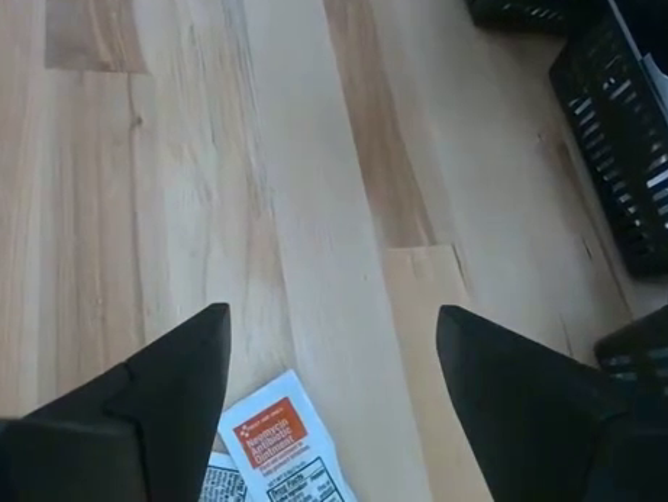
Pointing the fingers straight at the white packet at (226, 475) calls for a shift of 31 mm to the left and 69 mm down.
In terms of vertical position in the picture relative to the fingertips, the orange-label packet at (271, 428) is further down.
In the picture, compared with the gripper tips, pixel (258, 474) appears lower.
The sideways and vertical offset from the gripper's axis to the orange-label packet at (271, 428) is 17 mm to the left and 61 mm down.
